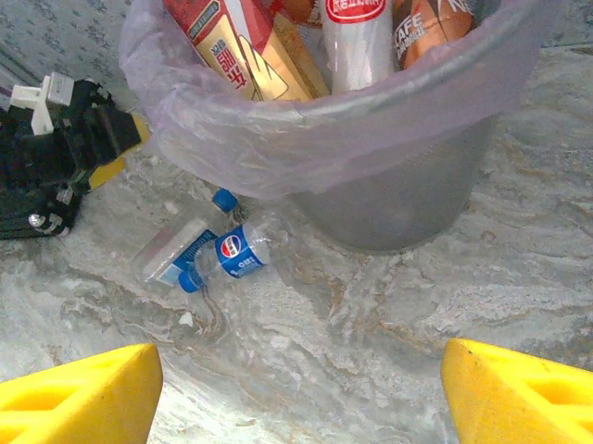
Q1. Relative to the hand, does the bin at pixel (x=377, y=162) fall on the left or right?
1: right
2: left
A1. 1

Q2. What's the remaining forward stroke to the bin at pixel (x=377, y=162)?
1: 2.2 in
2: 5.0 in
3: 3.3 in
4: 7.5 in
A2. 2

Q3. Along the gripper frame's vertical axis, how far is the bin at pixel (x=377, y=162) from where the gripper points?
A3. 0.6 in up.

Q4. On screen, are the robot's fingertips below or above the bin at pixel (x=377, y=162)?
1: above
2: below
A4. 2

